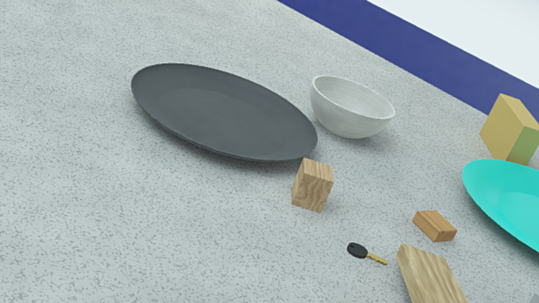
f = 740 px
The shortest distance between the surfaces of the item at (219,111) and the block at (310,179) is 2.4 cm.
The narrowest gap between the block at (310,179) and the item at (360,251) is 4.9 cm.
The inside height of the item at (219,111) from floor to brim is 1.5 cm.
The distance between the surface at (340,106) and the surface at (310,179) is 17.9 cm.
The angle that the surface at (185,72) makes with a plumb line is 63°.
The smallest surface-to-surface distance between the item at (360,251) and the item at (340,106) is 21.3 cm.
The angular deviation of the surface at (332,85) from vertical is 15°.
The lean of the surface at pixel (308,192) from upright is 0°.
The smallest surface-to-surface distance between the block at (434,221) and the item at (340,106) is 14.0 cm.
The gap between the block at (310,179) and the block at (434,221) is 10.3 cm.
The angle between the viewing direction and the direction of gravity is 65°.
